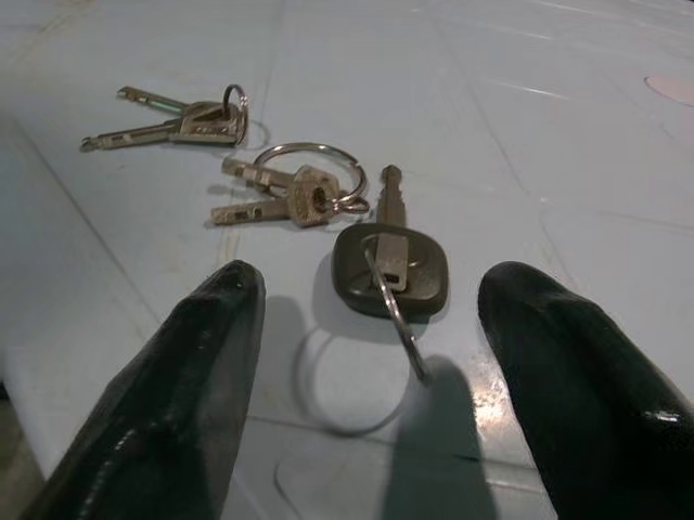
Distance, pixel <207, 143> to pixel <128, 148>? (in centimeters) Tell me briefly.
Around 2.8cm, point to point.
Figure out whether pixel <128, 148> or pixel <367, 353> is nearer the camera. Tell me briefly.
Closer: pixel <367, 353>
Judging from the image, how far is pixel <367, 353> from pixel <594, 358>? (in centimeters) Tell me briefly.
Looks like 5.9cm.
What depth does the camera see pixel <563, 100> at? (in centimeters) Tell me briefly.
25.2cm, roughly.
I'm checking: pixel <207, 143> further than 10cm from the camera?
Yes
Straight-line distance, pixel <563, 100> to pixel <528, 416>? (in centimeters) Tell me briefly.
Looks like 22.2cm.
